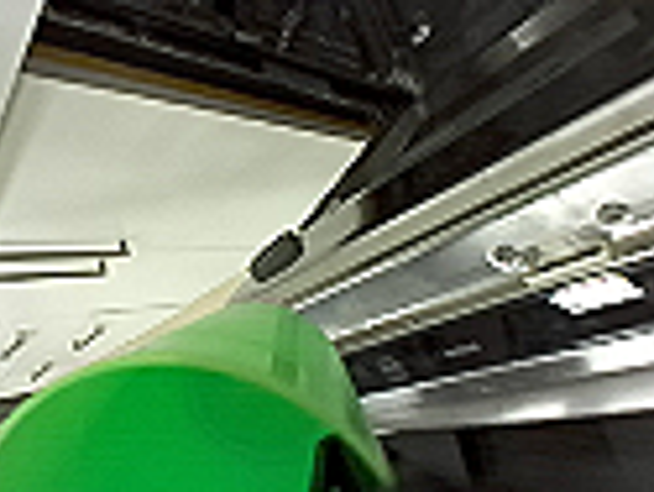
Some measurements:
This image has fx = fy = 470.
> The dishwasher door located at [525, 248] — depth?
21.6 centimeters
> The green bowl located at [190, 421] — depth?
15.9 centimeters
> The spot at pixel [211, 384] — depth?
15.9 centimeters
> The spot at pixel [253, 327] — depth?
13.0 centimeters
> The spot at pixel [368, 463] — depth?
9.1 centimeters
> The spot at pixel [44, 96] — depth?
42.6 centimeters
